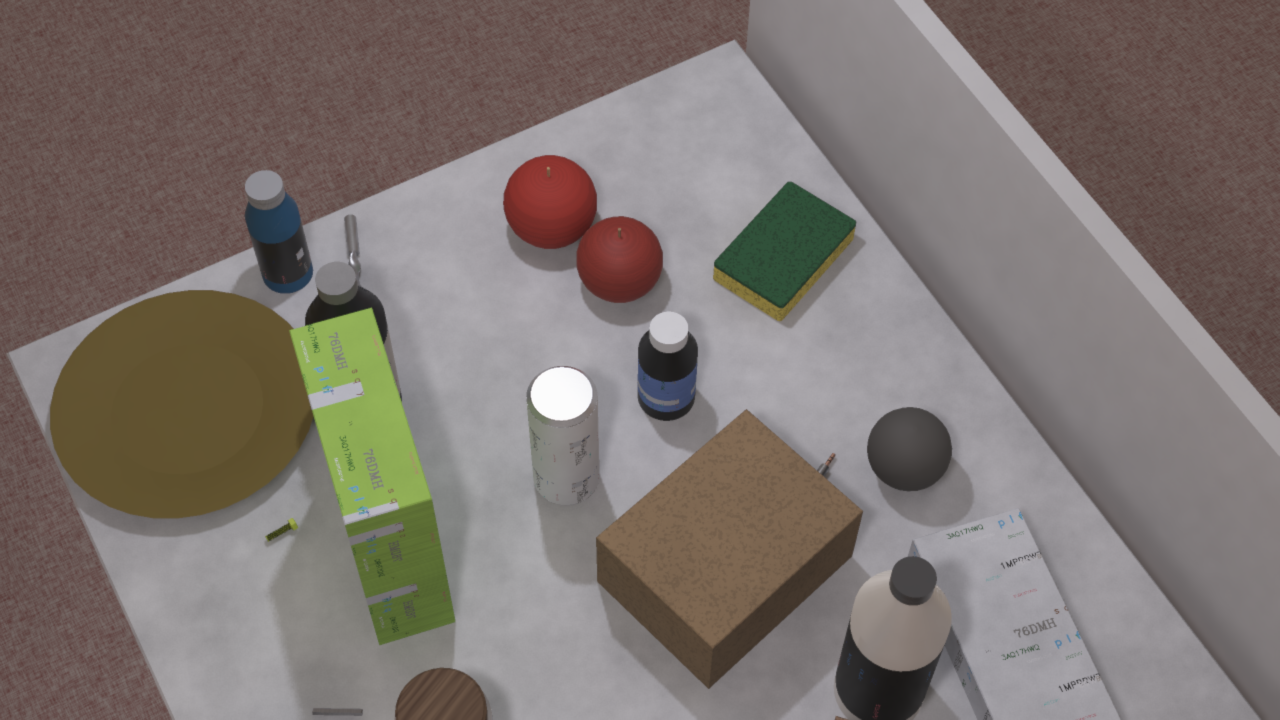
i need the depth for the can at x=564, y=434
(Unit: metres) about 1.37 m
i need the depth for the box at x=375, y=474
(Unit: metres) about 1.25 m
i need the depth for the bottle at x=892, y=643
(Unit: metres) about 1.25 m
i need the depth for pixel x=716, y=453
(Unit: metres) about 1.41 m
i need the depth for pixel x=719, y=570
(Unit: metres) about 1.35 m
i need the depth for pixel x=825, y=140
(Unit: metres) about 1.70 m
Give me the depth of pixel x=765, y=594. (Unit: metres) about 1.34 m
